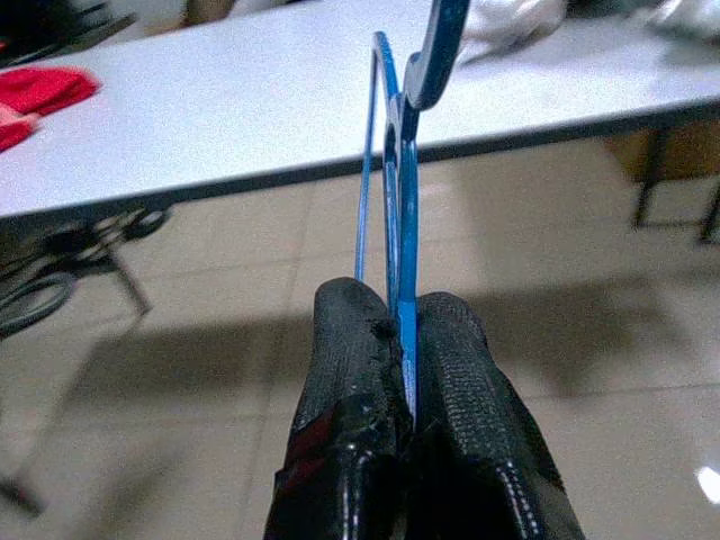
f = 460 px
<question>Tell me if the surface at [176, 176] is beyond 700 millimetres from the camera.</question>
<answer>No.</answer>
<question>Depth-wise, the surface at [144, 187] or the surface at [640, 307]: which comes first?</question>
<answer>The nearer one is the surface at [144, 187].</answer>
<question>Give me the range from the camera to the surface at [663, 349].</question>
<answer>It's 872 millimetres away.</answer>
